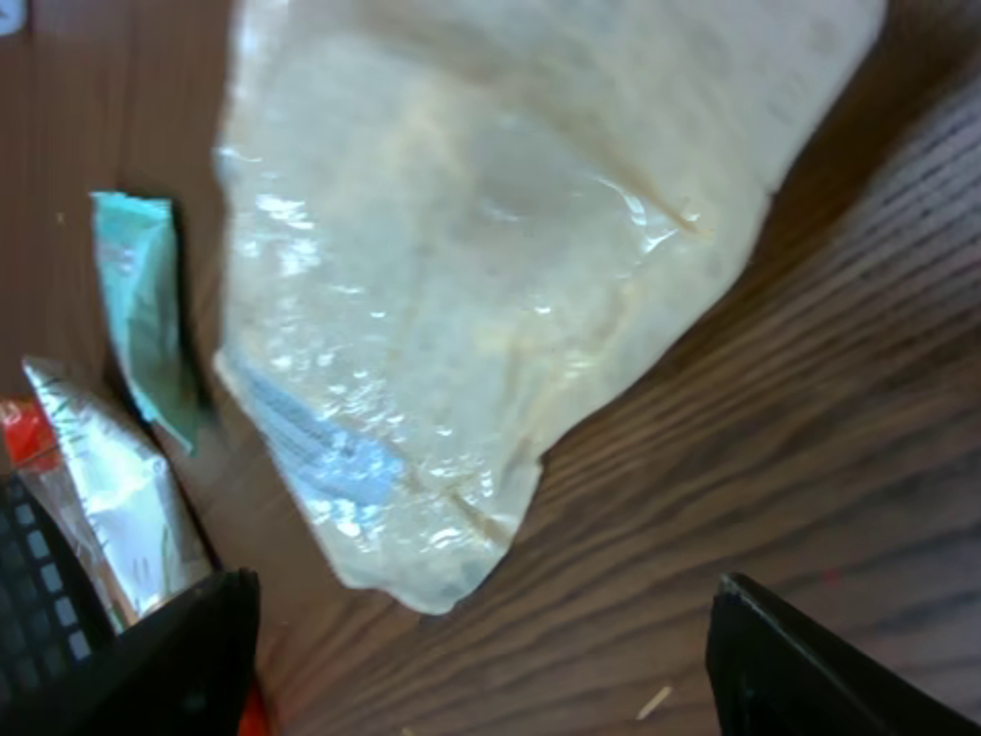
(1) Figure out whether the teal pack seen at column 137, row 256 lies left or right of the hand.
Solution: Left.
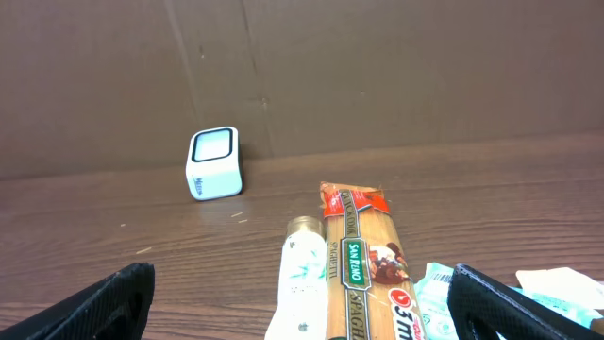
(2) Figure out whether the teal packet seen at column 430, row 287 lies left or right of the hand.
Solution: Right.
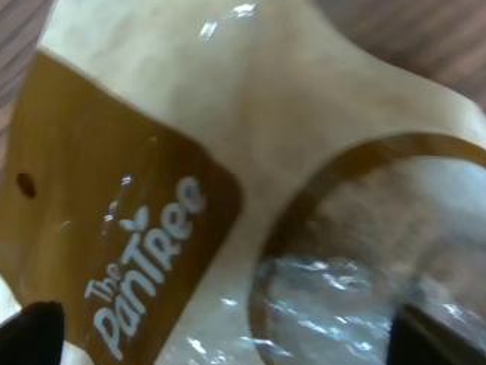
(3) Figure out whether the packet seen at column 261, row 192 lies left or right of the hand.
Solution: Right.
